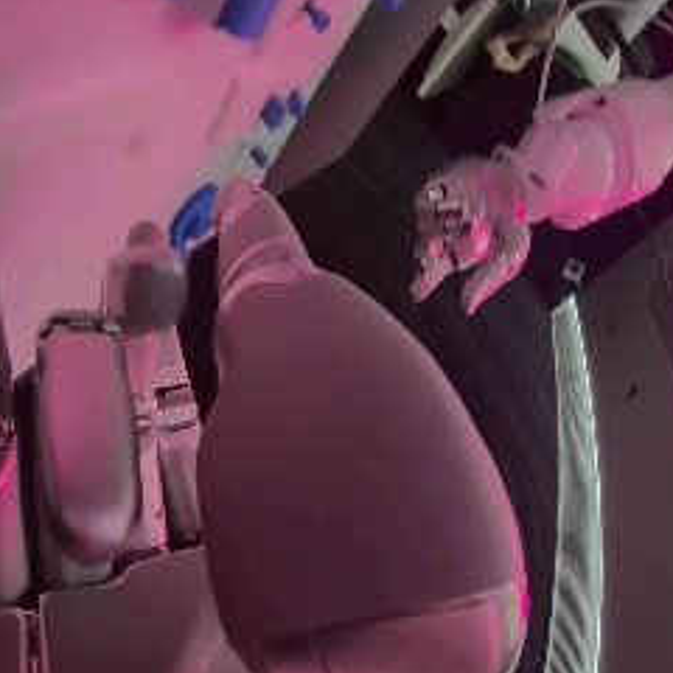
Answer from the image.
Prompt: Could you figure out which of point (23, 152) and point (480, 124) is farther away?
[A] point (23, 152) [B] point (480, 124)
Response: [B]

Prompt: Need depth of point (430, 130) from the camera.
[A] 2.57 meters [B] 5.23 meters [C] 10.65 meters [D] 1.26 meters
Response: [A]

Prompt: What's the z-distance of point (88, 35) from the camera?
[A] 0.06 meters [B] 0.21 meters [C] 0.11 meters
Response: [C]

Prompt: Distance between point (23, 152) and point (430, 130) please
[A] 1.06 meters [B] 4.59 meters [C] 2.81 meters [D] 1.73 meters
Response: [C]

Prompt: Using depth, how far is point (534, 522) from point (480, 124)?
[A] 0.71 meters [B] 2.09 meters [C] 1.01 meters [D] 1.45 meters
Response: [B]

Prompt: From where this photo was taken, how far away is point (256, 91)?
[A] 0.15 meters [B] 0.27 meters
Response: [B]

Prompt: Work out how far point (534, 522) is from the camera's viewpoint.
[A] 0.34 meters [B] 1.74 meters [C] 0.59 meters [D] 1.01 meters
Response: [B]

